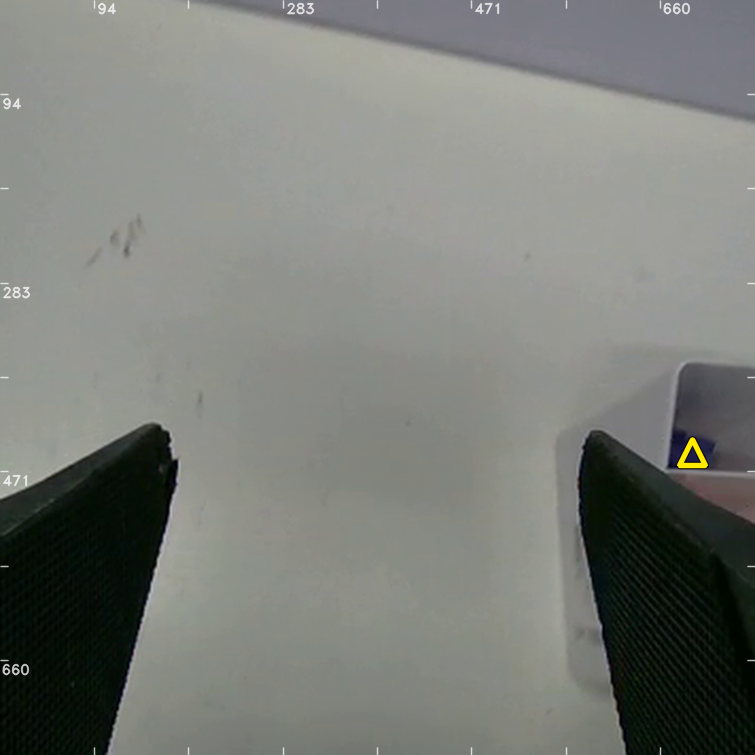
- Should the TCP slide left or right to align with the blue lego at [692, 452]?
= right
